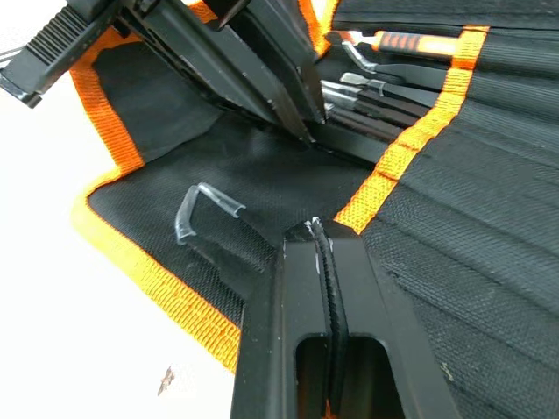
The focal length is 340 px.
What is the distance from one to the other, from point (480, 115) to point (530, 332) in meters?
0.086

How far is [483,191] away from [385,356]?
71 millimetres

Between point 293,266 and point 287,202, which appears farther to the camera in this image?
point 287,202

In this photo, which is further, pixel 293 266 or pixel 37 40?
pixel 37 40

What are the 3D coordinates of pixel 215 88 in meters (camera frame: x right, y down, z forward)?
(-0.020, -0.037, 0.106)

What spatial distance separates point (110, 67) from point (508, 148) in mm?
147

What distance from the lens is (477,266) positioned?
0.088 metres

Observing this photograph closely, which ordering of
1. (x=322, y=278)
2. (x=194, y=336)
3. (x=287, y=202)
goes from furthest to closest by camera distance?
(x=287, y=202)
(x=194, y=336)
(x=322, y=278)

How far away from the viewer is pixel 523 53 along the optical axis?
0.128m

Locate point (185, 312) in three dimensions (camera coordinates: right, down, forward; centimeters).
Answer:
(-2.5, 2.7, 9.0)

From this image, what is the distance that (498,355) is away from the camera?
0.075 metres

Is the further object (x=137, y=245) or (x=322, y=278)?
(x=137, y=245)

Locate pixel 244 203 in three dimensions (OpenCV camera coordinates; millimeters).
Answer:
(-12, -2, 117)

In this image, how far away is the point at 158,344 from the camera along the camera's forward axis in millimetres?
92

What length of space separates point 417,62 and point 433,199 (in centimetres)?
8.7

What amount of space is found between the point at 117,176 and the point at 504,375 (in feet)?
0.430

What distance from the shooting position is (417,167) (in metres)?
0.112

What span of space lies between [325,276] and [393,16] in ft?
0.469

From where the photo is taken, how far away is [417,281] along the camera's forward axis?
87 mm

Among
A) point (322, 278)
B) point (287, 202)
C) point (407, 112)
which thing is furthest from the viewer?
point (407, 112)

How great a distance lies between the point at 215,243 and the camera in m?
0.106

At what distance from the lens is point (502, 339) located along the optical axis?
7.7 centimetres

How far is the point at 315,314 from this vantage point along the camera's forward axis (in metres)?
0.060
